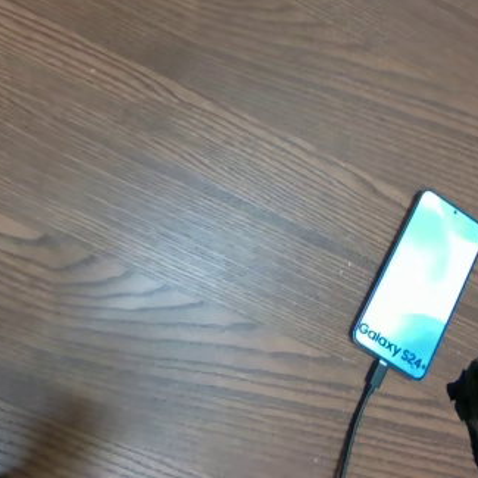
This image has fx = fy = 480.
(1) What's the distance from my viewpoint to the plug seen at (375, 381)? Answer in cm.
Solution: Roughly 40.0 cm.
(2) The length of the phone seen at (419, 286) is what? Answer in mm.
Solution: My estimate is 157 mm.
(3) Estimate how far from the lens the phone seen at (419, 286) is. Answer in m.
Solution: About 0.419 m.
